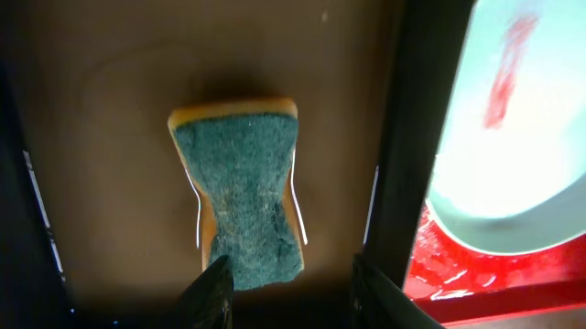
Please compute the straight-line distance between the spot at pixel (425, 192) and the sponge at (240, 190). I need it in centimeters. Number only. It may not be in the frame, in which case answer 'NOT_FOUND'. 8.7
